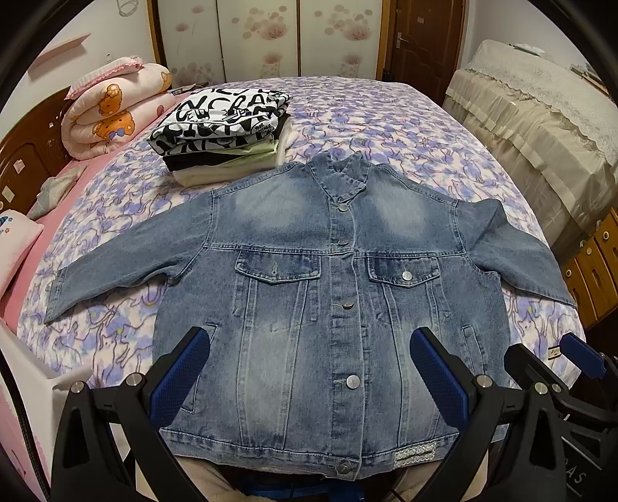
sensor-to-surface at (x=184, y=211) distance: 44.0 cm
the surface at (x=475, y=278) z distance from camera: 33.2 cm
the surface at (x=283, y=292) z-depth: 33.3 cm
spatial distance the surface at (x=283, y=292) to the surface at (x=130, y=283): 26.5 cm
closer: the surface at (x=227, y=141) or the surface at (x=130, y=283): the surface at (x=130, y=283)
